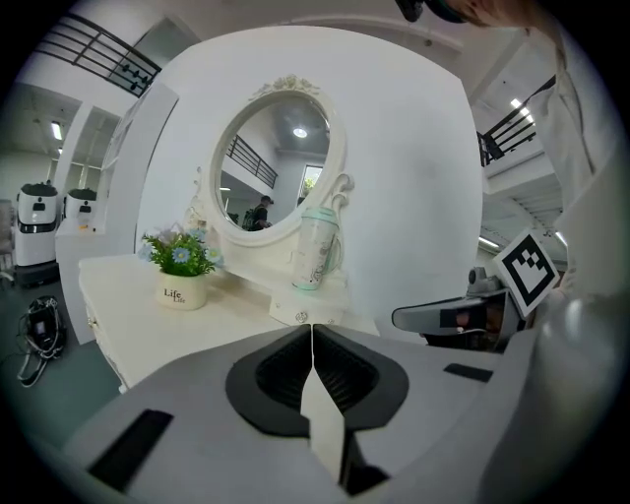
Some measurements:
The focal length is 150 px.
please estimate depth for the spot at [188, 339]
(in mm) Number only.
192

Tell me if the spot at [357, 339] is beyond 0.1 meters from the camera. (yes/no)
No

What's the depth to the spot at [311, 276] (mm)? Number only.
331

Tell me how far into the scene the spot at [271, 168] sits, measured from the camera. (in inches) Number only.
18.8

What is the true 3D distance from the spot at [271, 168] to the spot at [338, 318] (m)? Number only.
0.518

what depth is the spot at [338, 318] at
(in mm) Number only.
313

